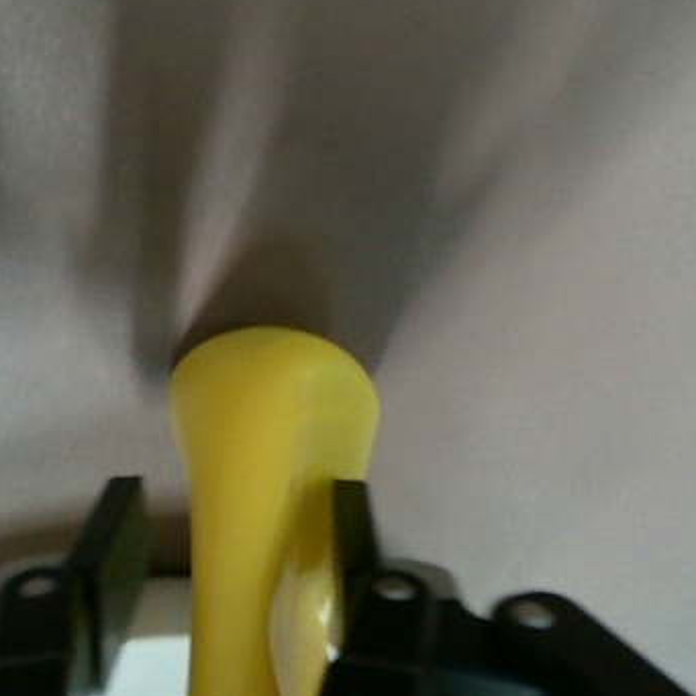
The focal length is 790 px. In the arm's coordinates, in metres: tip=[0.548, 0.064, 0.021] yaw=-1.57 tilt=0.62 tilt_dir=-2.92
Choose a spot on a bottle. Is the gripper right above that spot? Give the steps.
Bottle: at (260, 541)
Spot straight below the gripper: (227, 413)
Error right in the picture: about 0.002 m
Error up in the picture: about 0.017 m (measured parallel to the ground, though from here the point appears below the landing spot)
Picture right, in the arm's axes = (cos(yaw), sin(yaw)) = (cos(-1.57), sin(-1.57)) = (0.001, -1.000)
Picture up, in the arm's axes = (-sin(yaw), cos(yaw)) = (1.000, 0.001)
Move = error right * picture right + error up * picture up = 0.002 * (0.001, -1.000) + 0.017 * (1.000, 0.001) = (0.017, -0.002) m
Goal = tip + move = (0.548, 0.064) + (0.017, -0.002) = (0.565, 0.062) m
Distance to move = sqrt(0.017^2 + (-0.002)^2) = 0.017 m
Lined up (within 0.02 m)? 0.017 < 0.02, so yes
